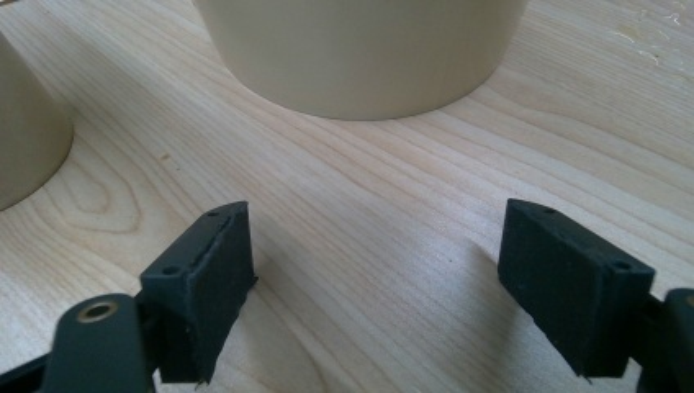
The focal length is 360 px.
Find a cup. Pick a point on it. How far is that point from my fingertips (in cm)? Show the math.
Where the fingertips would meet: at (374, 217), depth: about 11.2 cm
Cup: at (346, 59), depth: about 10.9 cm
Ahead = object depth - fingertip depth = 10.9 - 11.2 = -0.3 cm
Right of the fingertips: about -0.9 cm
Down from the fingertips: about -4.9 cm
Distance = sqrt(ahead^2 + right^2 + down^2) = sqrt((-0.3)^2 + (-0.9)^2 + (-4.9)^2) = 5.0 cm
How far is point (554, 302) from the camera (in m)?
0.070
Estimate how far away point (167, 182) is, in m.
0.119
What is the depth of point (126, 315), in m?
0.054
